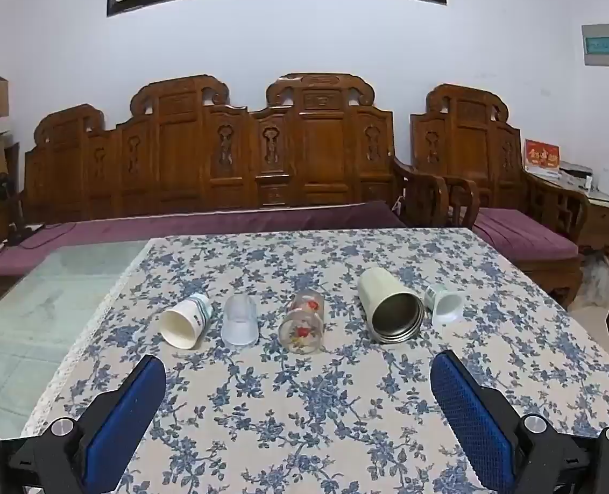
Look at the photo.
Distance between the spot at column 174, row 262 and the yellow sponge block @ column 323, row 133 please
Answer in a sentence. The camera can't see the yellow sponge block from here.
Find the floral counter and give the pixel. column 300, row 435
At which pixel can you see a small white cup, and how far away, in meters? column 445, row 305, 0.53m
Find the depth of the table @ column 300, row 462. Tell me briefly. Maybe 0.31m.
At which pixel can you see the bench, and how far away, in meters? column 214, row 166, 1.53m
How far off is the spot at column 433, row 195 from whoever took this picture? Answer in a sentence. Its depth is about 1.08m.
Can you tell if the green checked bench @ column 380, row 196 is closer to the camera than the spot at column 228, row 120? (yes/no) This photo doesn't show any green checked bench.
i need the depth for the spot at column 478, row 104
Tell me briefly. Roughly 1.50m from the viewpoint.
